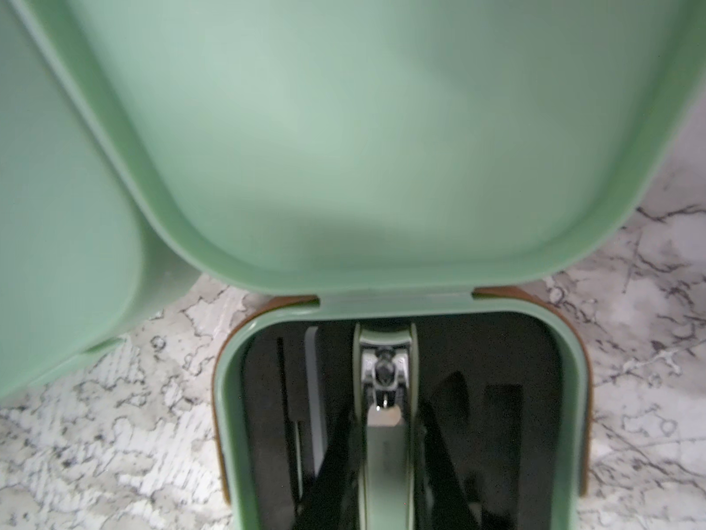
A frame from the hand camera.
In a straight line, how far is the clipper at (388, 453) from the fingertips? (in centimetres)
roughly 1 centimetre

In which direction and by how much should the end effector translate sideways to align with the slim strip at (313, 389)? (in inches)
1 inch to the left, more or less.

